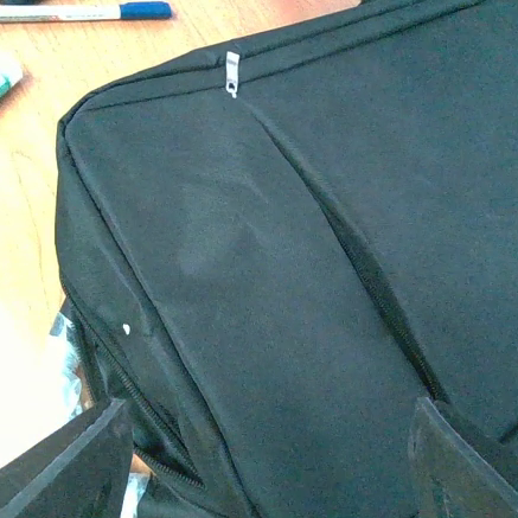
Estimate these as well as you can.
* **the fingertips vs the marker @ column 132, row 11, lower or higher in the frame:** lower
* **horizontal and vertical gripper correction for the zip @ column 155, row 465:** left: 5.5 cm, then down: 10.9 cm
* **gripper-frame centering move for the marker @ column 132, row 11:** left: 11.5 cm, then up: 9.3 cm
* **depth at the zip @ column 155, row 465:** 21.8 cm
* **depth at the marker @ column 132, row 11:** 37.1 cm
